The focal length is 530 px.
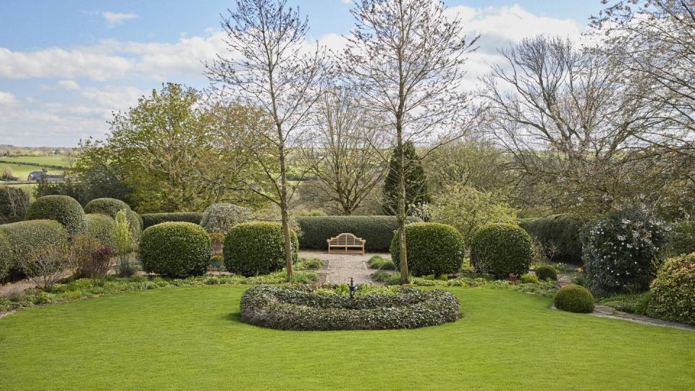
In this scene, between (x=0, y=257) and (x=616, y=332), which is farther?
(x=0, y=257)

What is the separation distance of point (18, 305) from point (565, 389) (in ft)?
35.2

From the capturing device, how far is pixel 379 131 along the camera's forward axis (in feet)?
84.3

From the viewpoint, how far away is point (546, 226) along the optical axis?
22125 mm

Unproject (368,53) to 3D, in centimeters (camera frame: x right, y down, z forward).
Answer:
(52, -356, 1330)

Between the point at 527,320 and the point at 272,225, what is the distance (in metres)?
8.51

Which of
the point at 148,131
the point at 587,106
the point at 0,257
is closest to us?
the point at 0,257

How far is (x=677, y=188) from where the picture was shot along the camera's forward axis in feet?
31.7

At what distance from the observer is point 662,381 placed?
6.07 metres

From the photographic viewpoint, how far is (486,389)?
19.0 feet

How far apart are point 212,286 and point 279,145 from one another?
4.05 meters

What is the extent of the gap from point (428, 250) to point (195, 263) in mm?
6725

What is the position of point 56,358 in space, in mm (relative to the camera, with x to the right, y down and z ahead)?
(-3884, 2181, 7102)

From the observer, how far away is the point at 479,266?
15992 mm

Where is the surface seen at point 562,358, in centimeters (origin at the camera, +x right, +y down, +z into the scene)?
(280, 212, 691)

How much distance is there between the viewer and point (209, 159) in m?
15.0

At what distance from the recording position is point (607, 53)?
932cm

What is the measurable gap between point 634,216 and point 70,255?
542 inches

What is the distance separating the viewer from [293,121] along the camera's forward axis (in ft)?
45.1

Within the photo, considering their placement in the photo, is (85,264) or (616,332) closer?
(616,332)

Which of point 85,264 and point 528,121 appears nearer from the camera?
point 85,264

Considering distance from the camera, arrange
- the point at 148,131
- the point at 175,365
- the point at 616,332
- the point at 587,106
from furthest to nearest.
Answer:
the point at 148,131 > the point at 587,106 > the point at 616,332 > the point at 175,365

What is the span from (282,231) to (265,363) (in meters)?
9.46
